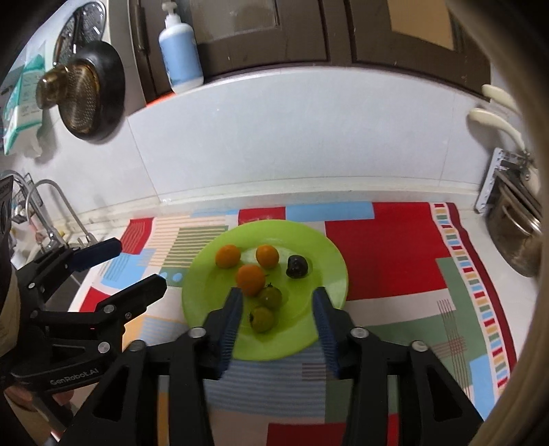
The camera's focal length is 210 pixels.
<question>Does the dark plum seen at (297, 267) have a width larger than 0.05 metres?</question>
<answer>no</answer>
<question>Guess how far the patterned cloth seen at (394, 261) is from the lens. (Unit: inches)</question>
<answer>10.7 inches</answer>
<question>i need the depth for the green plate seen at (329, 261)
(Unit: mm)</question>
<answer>271 millimetres</answer>
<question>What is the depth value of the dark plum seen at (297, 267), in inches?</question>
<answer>10.2 inches</answer>
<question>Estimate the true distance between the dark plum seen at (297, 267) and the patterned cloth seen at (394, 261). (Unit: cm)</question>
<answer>14.6 centimetres</answer>
